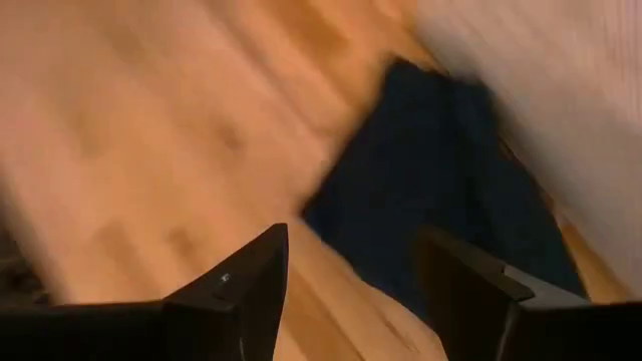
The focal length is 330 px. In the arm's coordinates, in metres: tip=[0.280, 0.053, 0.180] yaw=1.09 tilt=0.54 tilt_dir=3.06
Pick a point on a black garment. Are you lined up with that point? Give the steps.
Black garment: at (424, 170)
Going straight down, the gripper lands at: (384, 229)
Error right in the image ≈ 0.036 m
Error up in the image ≈ 0.052 m
Image right, in the arm's axes = (cos(yaw), sin(yaw)) = (cos(1.09), sin(1.09)) = (0.462, 0.887)
Image up, in the arm's axes = (-sin(yaw), cos(yaw)) = (-0.887, 0.462)
Move = error right × image right + error up × image up = 0.036 × (0.462, 0.887) + 0.052 × (-0.887, 0.462) = (-0.029, 0.056) m
New position = tip + move = (0.280, 0.053) + (-0.029, 0.056) = (0.251, 0.109) m
Length of the move = √((-0.029)² + 0.056²) = 0.063 m
Lined up (within 0.02 m)? 0.063 ≥ 0.02, so no
